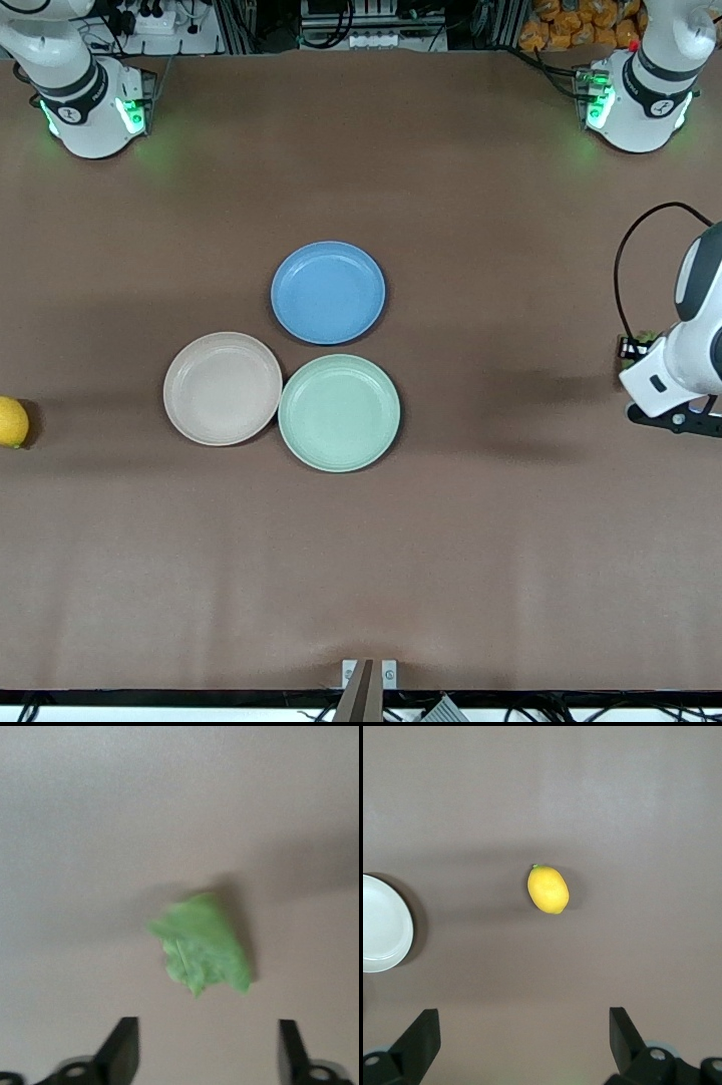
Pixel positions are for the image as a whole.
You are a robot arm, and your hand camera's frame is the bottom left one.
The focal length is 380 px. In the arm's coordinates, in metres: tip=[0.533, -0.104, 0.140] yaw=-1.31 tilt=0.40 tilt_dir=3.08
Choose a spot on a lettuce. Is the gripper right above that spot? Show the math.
Lettuce: pixel (203, 943)
Going straight down, the gripper lands at: (241, 902)
Gap right in the picture ≈ -0.031 m
Gap up in the picture ≈ -0.035 m
Picture right, in the arm's axes = (cos(yaw), sin(yaw)) = (cos(-1.31), sin(-1.31)) = (0.258, -0.966)
Picture up, in the arm's axes = (-sin(yaw), cos(yaw)) = (0.966, 0.258)
Move = gap right · picture right + gap up · picture up = -0.031 · (0.258, -0.966) + (-0.035) · (0.966, 0.258) = (-0.042, 0.021) m
New position = tip + move = (0.533, -0.104) + (-0.042, 0.021) = (0.491, -0.083) m
Length of the move = √((-0.042)² + 0.021²) = 0.047 m
Lined up (within 0.02 m)? 0.047 ≥ 0.02, so no
